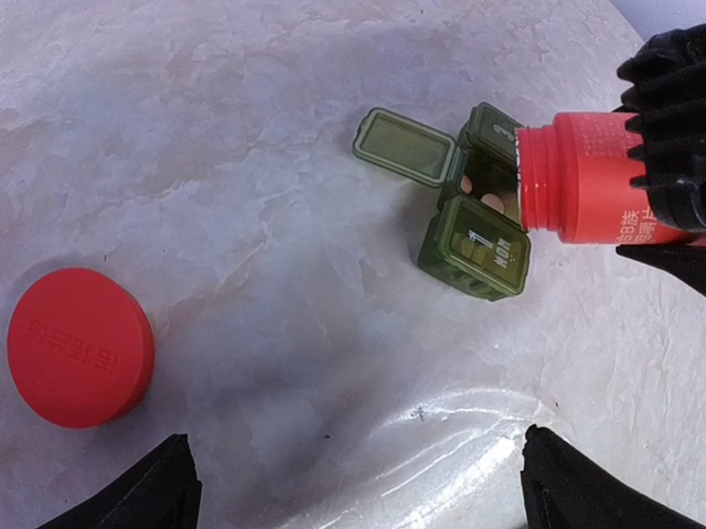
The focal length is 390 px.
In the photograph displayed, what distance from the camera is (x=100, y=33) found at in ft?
0.482

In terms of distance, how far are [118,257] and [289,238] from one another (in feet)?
0.216

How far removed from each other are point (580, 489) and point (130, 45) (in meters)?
0.239

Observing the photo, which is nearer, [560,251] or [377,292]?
[377,292]

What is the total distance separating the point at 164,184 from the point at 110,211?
24 millimetres

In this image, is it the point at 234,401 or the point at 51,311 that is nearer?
the point at 51,311

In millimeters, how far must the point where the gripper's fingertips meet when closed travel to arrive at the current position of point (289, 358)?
50

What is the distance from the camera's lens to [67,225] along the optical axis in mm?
122

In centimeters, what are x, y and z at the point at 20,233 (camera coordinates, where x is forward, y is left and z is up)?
(11.4, 13.2, 1.3)

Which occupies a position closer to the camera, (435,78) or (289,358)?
(289,358)

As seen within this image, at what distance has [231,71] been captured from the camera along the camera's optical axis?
0.161 meters

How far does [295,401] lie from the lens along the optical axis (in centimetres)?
13.0

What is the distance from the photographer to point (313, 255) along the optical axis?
147 millimetres

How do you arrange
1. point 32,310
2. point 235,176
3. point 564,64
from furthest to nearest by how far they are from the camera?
1. point 564,64
2. point 235,176
3. point 32,310

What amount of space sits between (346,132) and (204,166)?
64 mm

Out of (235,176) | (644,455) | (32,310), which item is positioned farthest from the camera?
(644,455)

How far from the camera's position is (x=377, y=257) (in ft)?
0.508

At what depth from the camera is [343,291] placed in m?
0.147

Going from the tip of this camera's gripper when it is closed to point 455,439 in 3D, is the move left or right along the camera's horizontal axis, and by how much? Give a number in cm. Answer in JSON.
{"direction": "right", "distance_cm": 3.9}

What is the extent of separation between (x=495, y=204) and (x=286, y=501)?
140 millimetres

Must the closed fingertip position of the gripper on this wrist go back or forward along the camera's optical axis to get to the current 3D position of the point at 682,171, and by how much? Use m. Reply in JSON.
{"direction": "back", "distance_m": 0.052}

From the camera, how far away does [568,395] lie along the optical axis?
164mm

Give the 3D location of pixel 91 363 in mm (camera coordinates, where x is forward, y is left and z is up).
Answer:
(98, 80, -30)

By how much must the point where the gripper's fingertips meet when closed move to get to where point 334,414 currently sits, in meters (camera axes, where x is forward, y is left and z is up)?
(0.038, 0.008, -0.003)

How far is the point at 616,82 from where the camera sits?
27.8 centimetres

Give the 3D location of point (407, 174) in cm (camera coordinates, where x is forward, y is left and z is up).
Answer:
(15.5, -2.2, 3.7)
